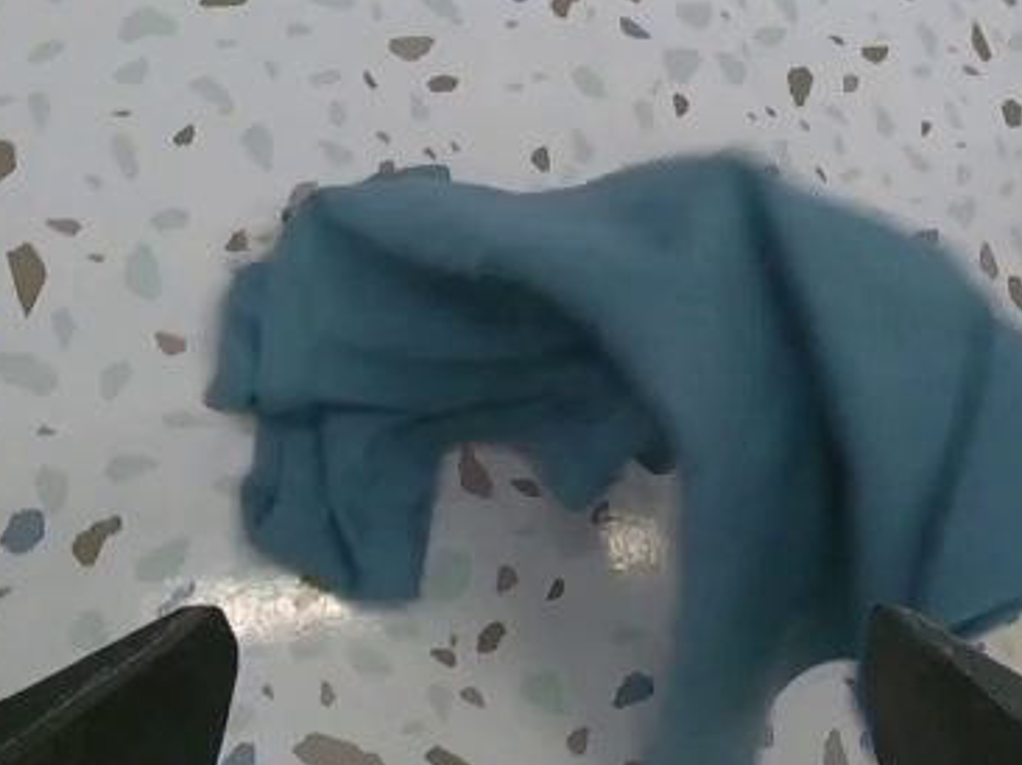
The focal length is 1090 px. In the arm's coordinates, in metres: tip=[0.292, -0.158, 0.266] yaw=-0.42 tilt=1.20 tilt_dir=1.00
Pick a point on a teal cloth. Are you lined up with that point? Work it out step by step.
Teal cloth: pixel (875, 442)
Going straight down, the gripper lands at: (302, 742)
Error right in the picture: about 0.118 m
Error up in the picture: about 0.069 m
Picture right, in the arm's axes = (cos(yaw), sin(yaw)) = (cos(-0.42), sin(-0.42)) = (0.913, -0.408)
Picture up, in the arm's axes = (-sin(yaw), cos(yaw)) = (0.408, 0.913)
Move = error right * picture right + error up * picture up = 0.118 * (0.913, -0.408) + 0.069 * (0.408, 0.913) = (0.136, 0.015) m
New position = tip + move = (0.292, -0.158) + (0.136, 0.015) = (0.428, -0.143) m
Distance to move = sqrt(0.136^2 + 0.015^2) = 0.137 m
Lined up (within 0.02 m)? 0.137 >= 0.02, so no
